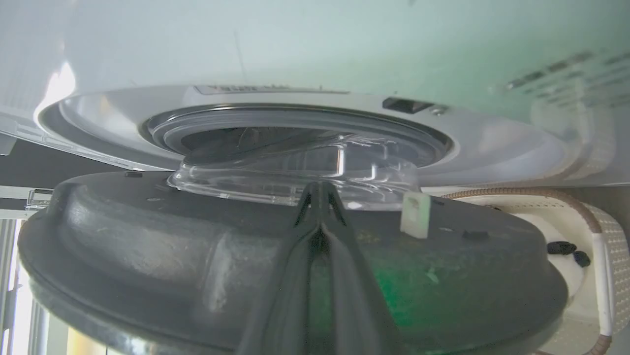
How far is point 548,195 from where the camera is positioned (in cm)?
32.0

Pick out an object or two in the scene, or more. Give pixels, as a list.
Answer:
- door (148, 236)

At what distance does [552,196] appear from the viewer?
0.318 meters
